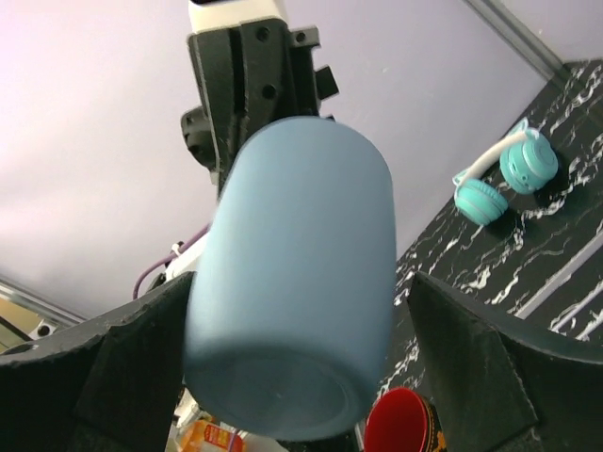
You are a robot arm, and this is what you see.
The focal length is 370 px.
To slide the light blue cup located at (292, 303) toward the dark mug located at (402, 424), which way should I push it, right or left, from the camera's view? Right
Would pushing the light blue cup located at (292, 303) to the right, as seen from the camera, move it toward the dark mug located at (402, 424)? Yes
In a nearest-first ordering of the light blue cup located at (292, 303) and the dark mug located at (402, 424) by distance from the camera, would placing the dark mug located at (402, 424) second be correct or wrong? Correct
